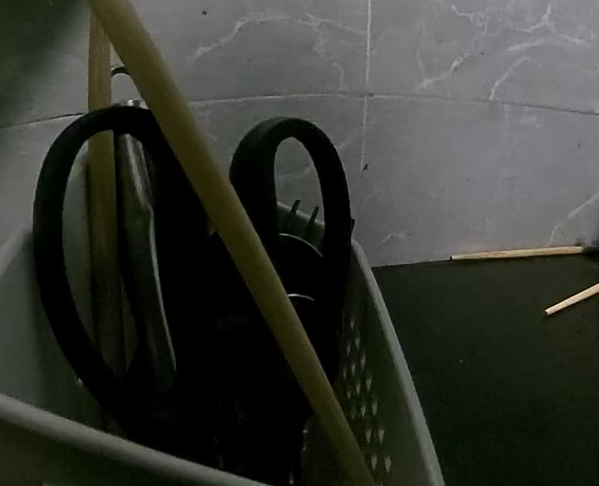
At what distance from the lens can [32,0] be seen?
304mm

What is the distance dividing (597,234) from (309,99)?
34.0 centimetres

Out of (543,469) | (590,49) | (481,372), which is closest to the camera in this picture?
(543,469)

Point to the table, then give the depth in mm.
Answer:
(568,415), 313 mm

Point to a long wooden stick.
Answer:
[191,146]

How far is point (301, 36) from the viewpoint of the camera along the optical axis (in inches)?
14.63

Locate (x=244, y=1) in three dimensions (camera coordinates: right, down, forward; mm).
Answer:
(-31, -157, 350)

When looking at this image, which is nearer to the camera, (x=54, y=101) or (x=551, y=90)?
(x=54, y=101)

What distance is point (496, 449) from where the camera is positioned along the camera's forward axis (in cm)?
28.6

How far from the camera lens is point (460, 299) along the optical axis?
42.5cm

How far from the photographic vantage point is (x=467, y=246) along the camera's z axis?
0.490 metres

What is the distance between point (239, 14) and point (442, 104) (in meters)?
0.166

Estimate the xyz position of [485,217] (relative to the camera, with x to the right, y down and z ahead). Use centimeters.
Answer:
(16.0, -2.7, 48.4)

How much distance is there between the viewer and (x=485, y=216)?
0.482 metres

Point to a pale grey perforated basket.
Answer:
[140, 455]

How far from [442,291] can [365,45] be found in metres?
0.190

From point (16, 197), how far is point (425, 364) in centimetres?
28.5

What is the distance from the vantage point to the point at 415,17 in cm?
39.0

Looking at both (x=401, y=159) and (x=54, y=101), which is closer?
(x=54, y=101)

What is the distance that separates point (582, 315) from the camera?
0.421 m
